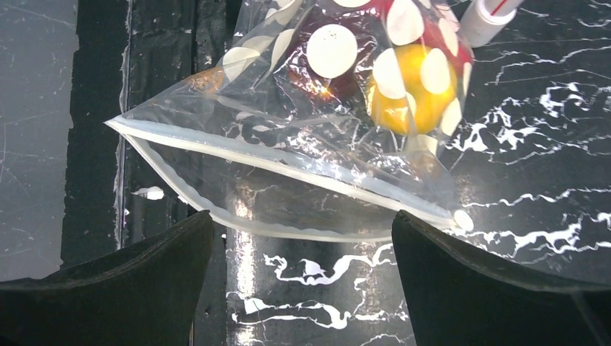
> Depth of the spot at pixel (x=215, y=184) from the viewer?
29.6cm
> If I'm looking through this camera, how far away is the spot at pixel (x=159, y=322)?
9.4cm
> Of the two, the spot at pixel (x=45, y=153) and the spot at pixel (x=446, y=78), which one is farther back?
the spot at pixel (x=45, y=153)
